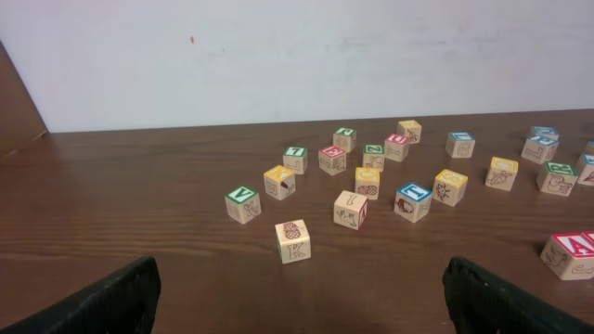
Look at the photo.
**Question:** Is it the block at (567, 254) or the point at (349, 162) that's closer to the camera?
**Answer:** the block at (567, 254)

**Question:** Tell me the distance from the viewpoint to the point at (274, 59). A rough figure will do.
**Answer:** 22 in

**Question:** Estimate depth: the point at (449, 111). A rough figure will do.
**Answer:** 24 in

